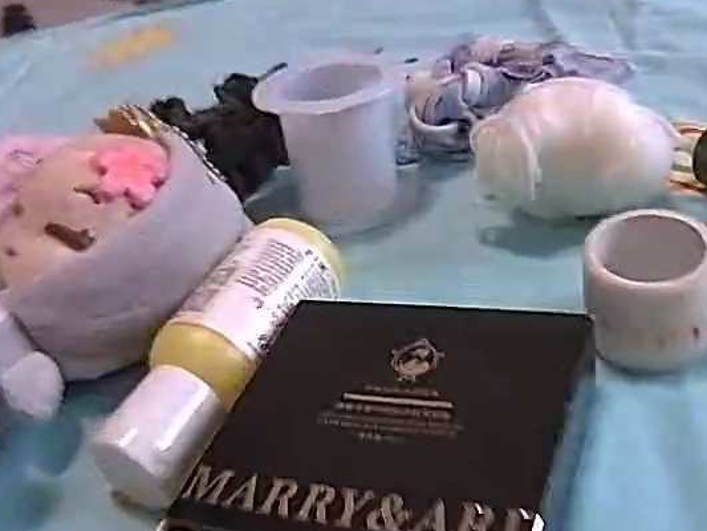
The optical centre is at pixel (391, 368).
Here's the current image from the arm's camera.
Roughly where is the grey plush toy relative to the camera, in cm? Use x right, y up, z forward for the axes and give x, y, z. (-7.8, 1.9, 19.2)
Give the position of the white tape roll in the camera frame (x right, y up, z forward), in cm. (5.7, 1.4, 17.1)
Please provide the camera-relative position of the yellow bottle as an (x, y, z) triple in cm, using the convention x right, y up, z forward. (-3.5, 0.5, 18.5)
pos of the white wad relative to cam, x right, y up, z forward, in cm (4.8, 5.4, 20.9)
